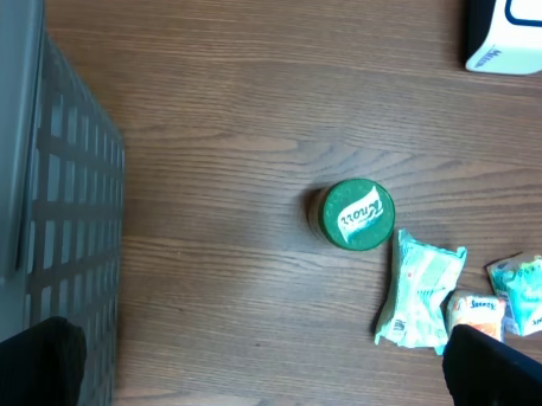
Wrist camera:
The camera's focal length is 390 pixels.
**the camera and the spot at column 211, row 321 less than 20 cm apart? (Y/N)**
N.

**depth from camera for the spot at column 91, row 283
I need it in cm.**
~28.1 cm.

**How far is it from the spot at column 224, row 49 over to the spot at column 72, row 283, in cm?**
~30.2 cm.

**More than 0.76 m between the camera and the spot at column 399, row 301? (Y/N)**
N.

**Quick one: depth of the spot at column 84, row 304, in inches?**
~10.4 in.

